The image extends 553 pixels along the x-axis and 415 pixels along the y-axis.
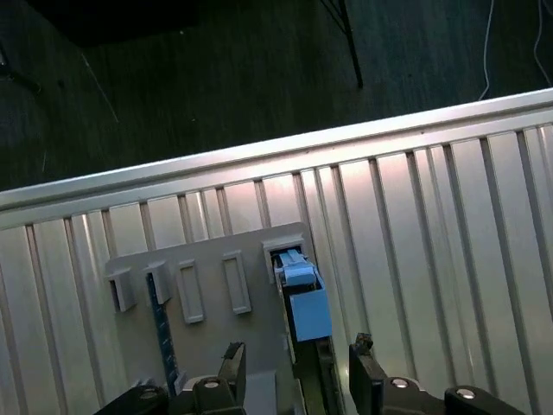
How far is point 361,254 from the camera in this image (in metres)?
0.349

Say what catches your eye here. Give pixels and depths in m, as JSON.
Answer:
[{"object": "grey holder", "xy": [207, 259], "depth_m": 0.338}, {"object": "disk", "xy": [304, 298], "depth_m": 0.190}, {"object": "slatted table", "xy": [431, 216], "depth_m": 0.351}]

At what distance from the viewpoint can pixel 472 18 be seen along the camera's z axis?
3.948 feet

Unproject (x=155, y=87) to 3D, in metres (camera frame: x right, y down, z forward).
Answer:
(-0.413, -0.420, 1.155)

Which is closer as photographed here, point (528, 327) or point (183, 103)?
point (528, 327)

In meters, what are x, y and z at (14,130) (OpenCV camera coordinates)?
(-0.898, -0.275, 1.155)

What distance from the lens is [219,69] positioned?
1.159 meters

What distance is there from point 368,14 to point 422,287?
1.146 meters

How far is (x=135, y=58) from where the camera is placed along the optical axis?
115.3 centimetres

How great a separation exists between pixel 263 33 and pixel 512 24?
0.890 m

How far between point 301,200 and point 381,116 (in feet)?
3.098

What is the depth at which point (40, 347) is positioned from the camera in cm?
34.1

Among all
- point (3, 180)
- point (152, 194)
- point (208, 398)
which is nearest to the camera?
point (208, 398)

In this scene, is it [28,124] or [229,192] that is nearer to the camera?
[229,192]

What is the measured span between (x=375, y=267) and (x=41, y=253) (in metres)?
0.339

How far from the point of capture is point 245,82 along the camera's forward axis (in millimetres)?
1161

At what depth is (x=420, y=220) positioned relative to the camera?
35.1cm

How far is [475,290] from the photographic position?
13.82 inches
